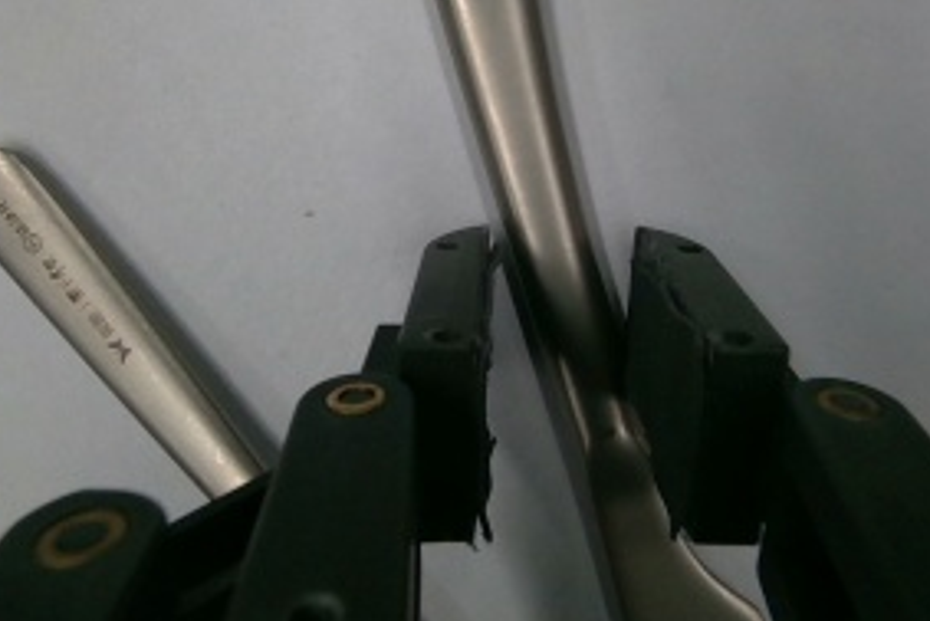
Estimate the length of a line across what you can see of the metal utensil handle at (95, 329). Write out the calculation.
True span ≈ 1.2 cm
Endpoints: (75, 347), (132, 298)
Span in the image = sqrt((132 - 75)^2 + (347 - 298)^2) = 75 px
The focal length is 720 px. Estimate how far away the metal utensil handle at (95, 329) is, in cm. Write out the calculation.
Depth = focal length * true span / span in the image = 720 * 1.2 / 75 = 11.5 cm
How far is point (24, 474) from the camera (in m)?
0.110
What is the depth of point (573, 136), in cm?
9.2
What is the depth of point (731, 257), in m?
0.107
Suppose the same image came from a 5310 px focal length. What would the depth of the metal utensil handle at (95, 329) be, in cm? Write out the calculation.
Depth = focal length * true span / span in the image = 5310 * 1.2 / 75 = 85.0 cm
